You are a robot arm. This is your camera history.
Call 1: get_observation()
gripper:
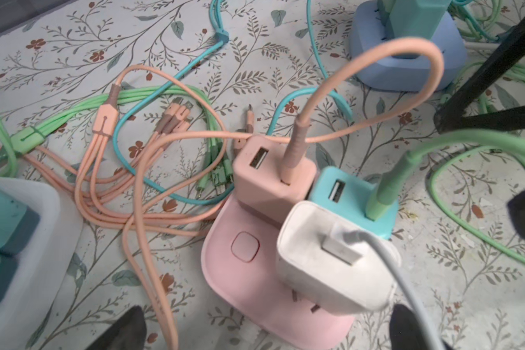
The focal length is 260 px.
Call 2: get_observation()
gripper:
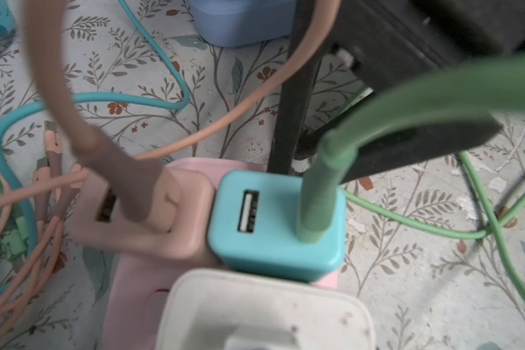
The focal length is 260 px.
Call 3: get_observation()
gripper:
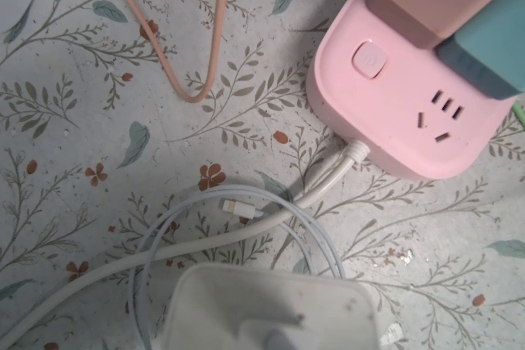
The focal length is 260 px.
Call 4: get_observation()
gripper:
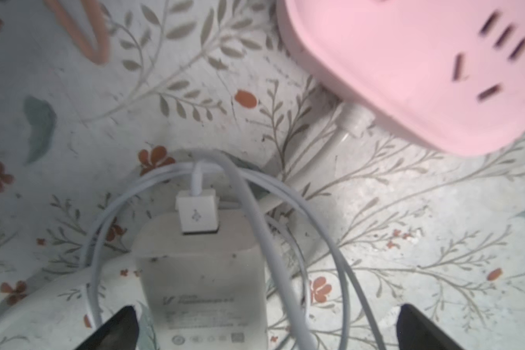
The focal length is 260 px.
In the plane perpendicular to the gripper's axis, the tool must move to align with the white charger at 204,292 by 21 mm to the left and 9 mm up.
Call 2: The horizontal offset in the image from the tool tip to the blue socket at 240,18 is 15 mm to the left.
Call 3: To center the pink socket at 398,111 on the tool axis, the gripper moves 68 mm to the right and 53 mm up.
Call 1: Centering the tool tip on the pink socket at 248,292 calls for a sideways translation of 9 mm to the left.
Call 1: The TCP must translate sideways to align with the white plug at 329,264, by 25 mm to the right.
